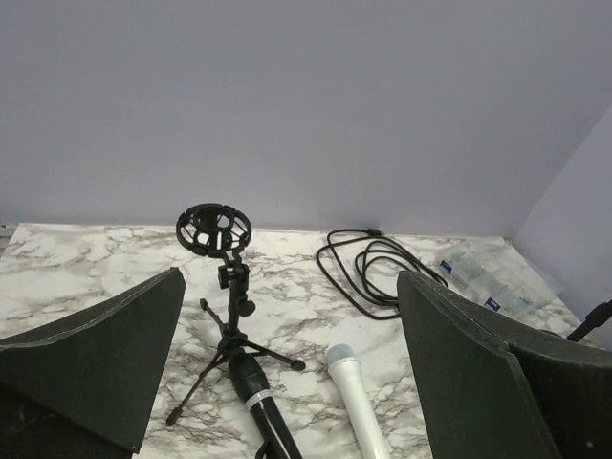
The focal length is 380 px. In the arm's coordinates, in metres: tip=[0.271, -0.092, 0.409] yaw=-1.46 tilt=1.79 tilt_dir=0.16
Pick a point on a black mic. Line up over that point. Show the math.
Black mic: pixel (250, 380)
Where the gripper would land: below the image
Offset right in the image ≈ 0.012 m
Offset up in the image ≈ 0.168 m
Image right, in the arm's axes = (cos(yaw), sin(yaw)) = (cos(-1.46), sin(-1.46)) = (0.111, -0.994)
Image up, in the arm's axes = (-sin(yaw), cos(yaw)) = (0.994, 0.111)
Move = offset right × image right + offset up × image up = 0.012 × (0.111, -0.994) + 0.168 × (0.994, 0.111) = (0.168, 0.007) m
Target = tip + move = (0.271, -0.092) + (0.168, 0.007) = (0.439, -0.085) m
Length of the move = √(0.168² + 0.007²) = 0.168 m
Already lined up (within 0.02 m)? 0.168 ≥ 0.02, so no
